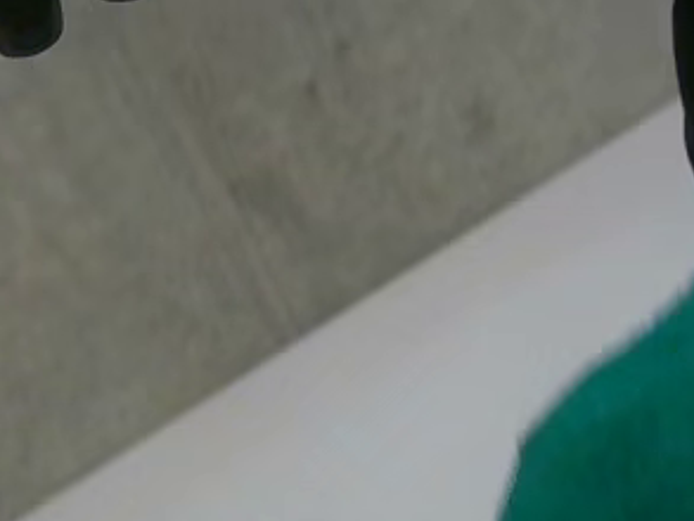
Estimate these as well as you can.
[INFO] the spot at pixel column 586, row 346/the spot at pixel column 363, row 183 closer to camera: spot at pixel column 586, row 346
[INFO] sensor-to-spot at pixel column 24, row 320 distance (m): 0.601
[INFO] range to the spot at pixel column 254, row 10 (m): 0.659
